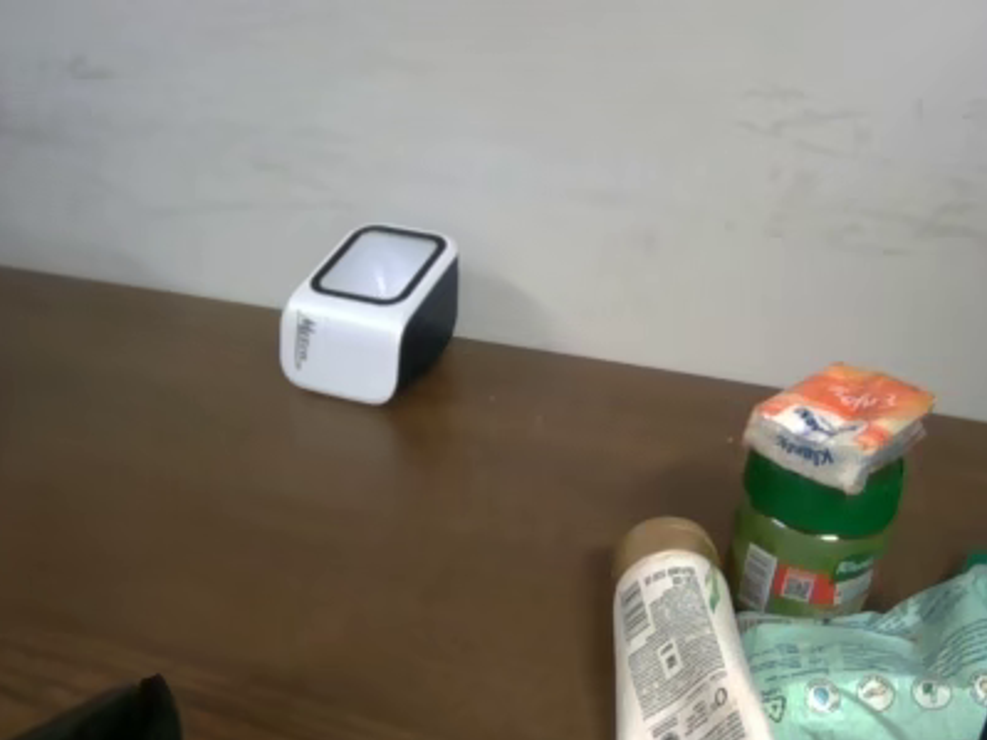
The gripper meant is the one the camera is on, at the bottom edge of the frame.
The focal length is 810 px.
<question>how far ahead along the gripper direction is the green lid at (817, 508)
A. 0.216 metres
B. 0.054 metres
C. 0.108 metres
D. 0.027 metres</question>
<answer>A. 0.216 metres</answer>
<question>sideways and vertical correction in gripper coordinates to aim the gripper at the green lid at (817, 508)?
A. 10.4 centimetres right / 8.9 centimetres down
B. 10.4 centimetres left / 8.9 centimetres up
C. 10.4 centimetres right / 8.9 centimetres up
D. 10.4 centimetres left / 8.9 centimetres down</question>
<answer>A. 10.4 centimetres right / 8.9 centimetres down</answer>
